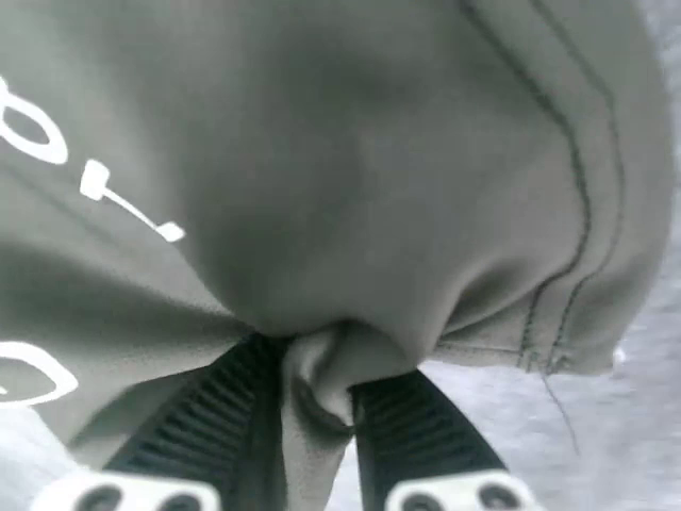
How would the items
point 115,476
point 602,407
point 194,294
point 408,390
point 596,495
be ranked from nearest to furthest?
1. point 115,476
2. point 408,390
3. point 194,294
4. point 602,407
5. point 596,495

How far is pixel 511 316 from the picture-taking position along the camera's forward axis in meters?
0.125

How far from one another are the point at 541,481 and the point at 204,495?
0.519 feet

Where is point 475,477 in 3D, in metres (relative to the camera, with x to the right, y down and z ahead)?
(0.020, 0.035, 0.077)

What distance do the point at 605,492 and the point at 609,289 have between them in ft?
0.407

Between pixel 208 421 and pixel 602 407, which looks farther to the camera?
pixel 602 407

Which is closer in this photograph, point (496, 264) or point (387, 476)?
point (387, 476)

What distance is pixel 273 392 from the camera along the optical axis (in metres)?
0.106

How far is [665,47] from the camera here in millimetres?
88

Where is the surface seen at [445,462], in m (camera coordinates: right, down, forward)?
(0.017, 0.036, 0.084)

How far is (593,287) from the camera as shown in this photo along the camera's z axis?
120 mm

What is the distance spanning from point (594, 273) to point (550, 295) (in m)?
0.011

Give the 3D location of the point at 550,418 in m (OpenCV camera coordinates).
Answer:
(0.067, 0.055, 0.162)

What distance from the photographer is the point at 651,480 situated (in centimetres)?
19.3

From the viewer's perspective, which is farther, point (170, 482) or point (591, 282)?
point (591, 282)

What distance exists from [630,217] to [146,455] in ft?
0.359

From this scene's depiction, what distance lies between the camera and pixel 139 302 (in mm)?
126

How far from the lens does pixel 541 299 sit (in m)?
0.122

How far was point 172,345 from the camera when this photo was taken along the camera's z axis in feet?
0.426

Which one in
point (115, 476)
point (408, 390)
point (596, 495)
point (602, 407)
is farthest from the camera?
point (596, 495)

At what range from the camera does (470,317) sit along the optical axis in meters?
0.121
